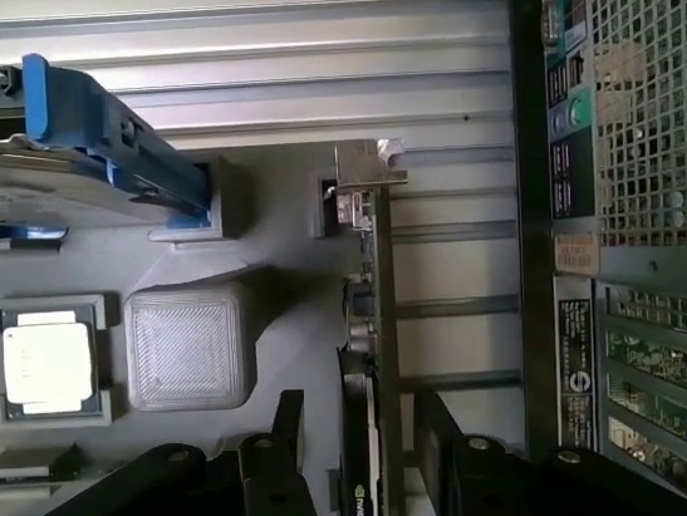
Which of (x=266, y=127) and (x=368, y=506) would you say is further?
(x=266, y=127)

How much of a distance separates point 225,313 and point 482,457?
0.209ft

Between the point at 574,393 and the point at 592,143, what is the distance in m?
0.12

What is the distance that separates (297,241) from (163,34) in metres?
0.13

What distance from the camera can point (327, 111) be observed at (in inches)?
10.13

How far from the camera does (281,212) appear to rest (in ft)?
0.82

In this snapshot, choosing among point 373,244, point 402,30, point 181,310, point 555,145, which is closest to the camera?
point 181,310

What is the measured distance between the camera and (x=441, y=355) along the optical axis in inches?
10.29

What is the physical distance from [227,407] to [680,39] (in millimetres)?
170

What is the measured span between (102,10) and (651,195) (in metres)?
0.27

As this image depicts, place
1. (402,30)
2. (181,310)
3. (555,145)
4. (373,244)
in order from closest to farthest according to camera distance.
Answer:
(181,310) → (373,244) → (555,145) → (402,30)

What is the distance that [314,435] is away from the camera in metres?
0.25

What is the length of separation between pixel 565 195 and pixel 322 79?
13.3cm

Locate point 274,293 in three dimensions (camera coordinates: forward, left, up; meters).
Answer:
(0.250, 0.035, -0.018)

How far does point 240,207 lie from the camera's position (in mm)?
247

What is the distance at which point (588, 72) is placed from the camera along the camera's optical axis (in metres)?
0.20

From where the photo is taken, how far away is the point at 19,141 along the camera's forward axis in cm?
10.0

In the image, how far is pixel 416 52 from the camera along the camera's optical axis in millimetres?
258

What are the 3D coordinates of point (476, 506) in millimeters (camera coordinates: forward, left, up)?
(84, -22, -42)

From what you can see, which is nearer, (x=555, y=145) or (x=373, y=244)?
(x=373, y=244)

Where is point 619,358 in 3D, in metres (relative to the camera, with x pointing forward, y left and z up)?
(0.244, -0.134, -0.049)

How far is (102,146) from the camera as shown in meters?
0.11

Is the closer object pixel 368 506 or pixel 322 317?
pixel 368 506
